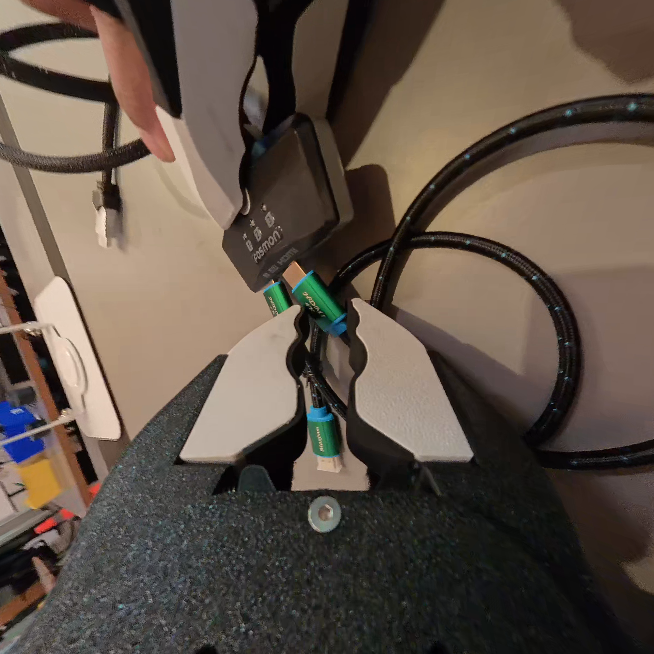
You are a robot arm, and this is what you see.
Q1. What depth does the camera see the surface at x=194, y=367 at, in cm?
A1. Around 24.9 centimetres.

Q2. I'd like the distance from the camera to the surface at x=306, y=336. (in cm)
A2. I'd estimate 12.5 centimetres.

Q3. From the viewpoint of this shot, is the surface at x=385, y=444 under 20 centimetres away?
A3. yes

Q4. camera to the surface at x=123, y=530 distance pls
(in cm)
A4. About 5.1 centimetres from the camera.

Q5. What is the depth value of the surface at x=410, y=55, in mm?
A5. That's 115 millimetres.

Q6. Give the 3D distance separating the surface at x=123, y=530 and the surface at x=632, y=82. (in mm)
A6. I get 180 millimetres.

